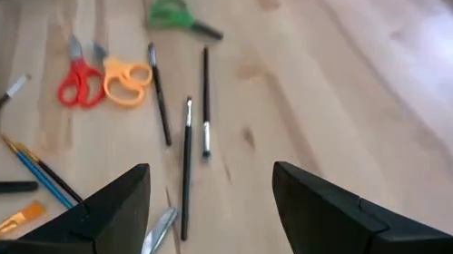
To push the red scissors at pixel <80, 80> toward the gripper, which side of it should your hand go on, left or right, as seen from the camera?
left
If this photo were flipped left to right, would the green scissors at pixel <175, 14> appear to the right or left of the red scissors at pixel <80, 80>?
left
